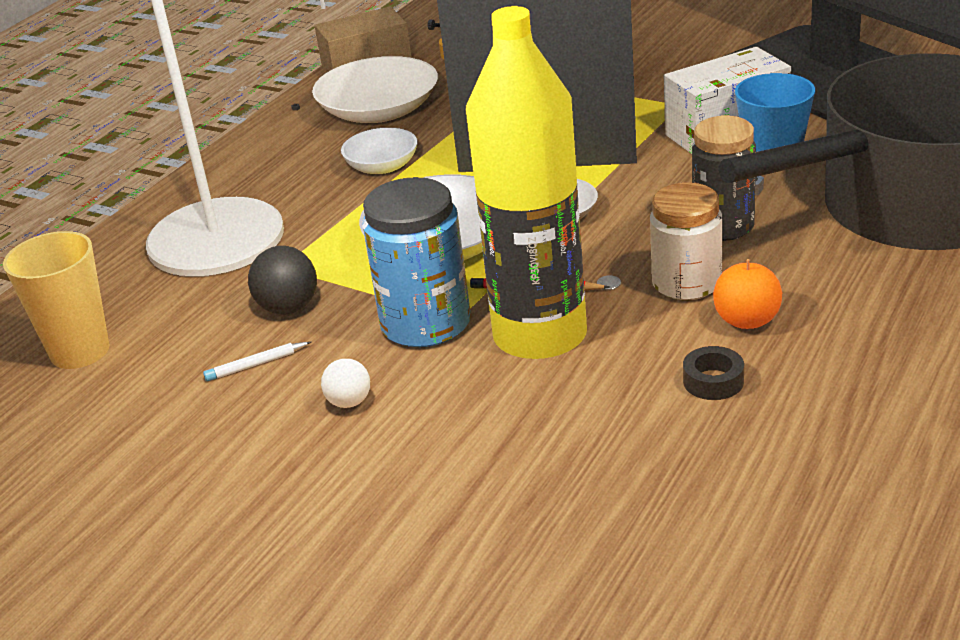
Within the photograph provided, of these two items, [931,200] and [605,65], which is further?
[605,65]

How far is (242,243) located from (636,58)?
0.601 meters

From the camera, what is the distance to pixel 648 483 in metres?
1.069

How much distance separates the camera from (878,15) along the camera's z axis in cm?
151.5

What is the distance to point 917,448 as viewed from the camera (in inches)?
42.17

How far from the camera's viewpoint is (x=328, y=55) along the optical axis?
1.742 meters

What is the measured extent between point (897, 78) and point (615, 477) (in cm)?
59.4

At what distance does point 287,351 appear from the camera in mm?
1257

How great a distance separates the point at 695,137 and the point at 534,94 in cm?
27.5

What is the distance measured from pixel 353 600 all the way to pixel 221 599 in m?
0.101

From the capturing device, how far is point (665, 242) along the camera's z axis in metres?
1.237

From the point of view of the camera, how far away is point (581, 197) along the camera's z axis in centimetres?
142.7

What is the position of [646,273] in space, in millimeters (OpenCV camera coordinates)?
(162, -45, 1316)

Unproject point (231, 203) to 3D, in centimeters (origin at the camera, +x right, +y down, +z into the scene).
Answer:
(-27.4, -12.8, 148.7)

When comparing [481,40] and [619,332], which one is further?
[481,40]

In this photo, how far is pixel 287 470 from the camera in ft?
3.697
